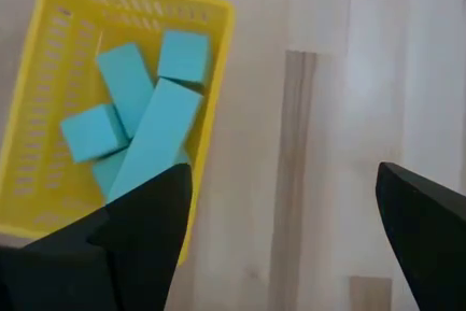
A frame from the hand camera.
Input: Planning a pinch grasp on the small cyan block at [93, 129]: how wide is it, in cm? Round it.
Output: About 3 cm
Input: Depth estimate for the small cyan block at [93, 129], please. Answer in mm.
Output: About 224 mm
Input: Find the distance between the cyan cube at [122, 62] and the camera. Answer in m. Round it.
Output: About 0.24 m
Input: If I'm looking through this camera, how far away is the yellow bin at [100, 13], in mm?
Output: About 235 mm
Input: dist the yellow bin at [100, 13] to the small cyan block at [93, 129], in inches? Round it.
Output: About 3 in
